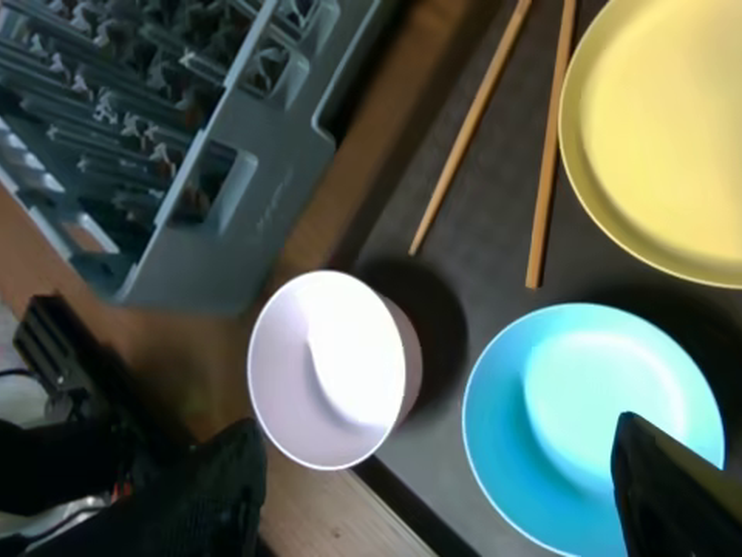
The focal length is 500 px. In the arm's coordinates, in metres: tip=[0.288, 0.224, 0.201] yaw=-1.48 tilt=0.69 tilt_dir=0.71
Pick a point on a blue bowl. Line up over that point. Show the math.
Blue bowl: pixel (572, 403)
Where the gripper would land: (588, 381)
Offset right in the image: about -0.009 m
Offset up in the image: about -0.012 m
Image right, in the arm's axes = (cos(yaw), sin(yaw)) = (cos(-1.48), sin(-1.48)) = (0.091, -0.996)
Image up, in the arm's axes = (-sin(yaw), cos(yaw)) = (0.996, 0.091)
Move = offset right * image right + offset up * image up = -0.009 * (0.091, -0.996) + (-0.012) * (0.996, 0.091) = (-0.013, 0.008) m
Goal = tip + move = (0.288, 0.224) + (-0.013, 0.008) = (0.275, 0.232) m
Distance to move = sqrt((-0.013)^2 + 0.008^2) = 0.015 m
Already lined up (within 0.02 m)? 0.015 < 0.02, so yes
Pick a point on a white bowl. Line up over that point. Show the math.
White bowl: pixel (333, 367)
Where the gripper would land: (588, 381)
Offset right in the image: about -0.176 m
Offset up in the image: about 0.002 m
Image right, in the arm's axes = (cos(yaw), sin(yaw)) = (cos(-1.48), sin(-1.48)) = (0.091, -0.996)
Image up, in the arm's axes = (-sin(yaw), cos(yaw)) = (0.996, 0.091)
Move = offset right * image right + offset up * image up = -0.176 * (0.091, -0.996) + 0.002 * (0.996, 0.091) = (-0.014, 0.175) m
Goal = tip + move = (0.288, 0.224) + (-0.014, 0.175) = (0.274, 0.399) m
Distance to move = sqrt((-0.014)^2 + 0.175^2) = 0.176 m
Already lined up (within 0.02 m)? 0.176 >= 0.02, so no
